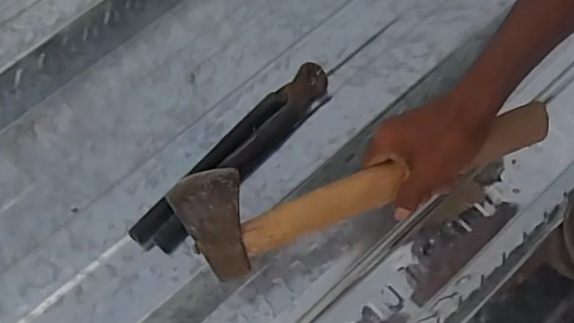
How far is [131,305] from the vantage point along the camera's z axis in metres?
0.520

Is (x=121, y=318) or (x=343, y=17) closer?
(x=121, y=318)

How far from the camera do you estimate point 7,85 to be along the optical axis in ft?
2.100

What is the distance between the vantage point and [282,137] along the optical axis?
0.573m

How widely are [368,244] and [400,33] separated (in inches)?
9.43

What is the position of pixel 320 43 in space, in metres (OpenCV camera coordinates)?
(0.038, -0.132, 0.613)

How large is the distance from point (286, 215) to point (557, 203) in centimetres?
31.5

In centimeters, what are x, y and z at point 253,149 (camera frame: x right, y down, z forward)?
(-3.5, -1.3, 56.3)

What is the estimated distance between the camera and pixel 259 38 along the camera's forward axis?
2.242 ft

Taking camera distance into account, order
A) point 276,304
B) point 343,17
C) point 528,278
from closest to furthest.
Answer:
point 528,278 → point 276,304 → point 343,17

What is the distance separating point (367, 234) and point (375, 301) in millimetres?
71

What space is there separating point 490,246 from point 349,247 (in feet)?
0.487

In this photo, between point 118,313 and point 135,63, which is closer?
point 118,313

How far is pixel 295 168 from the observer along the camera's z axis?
56.2 cm

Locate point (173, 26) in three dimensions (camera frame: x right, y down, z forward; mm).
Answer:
(-143, -170, 689)

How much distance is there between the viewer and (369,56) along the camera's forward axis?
608 mm

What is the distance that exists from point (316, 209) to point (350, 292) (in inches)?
5.20

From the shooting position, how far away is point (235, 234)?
47.2 cm

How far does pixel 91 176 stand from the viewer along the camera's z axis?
0.629 meters

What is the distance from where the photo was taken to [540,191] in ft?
1.969

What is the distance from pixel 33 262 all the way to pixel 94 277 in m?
0.066

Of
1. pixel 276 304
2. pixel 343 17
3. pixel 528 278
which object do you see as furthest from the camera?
pixel 343 17
